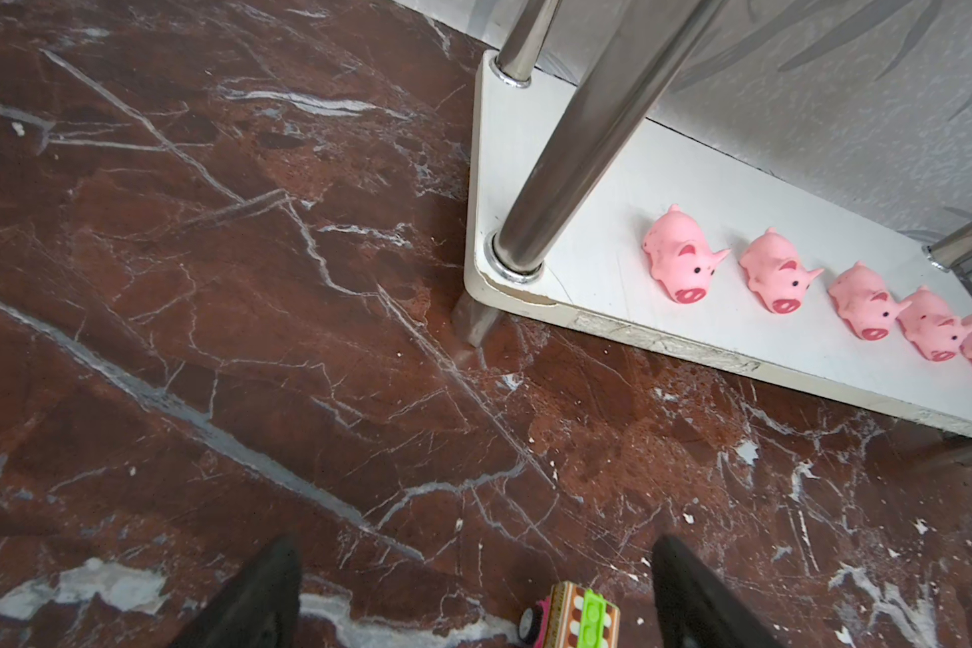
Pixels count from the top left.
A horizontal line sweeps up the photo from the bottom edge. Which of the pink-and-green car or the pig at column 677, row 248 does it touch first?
the pink-and-green car
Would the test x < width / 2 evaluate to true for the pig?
no
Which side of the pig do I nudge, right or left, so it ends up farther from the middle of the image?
left
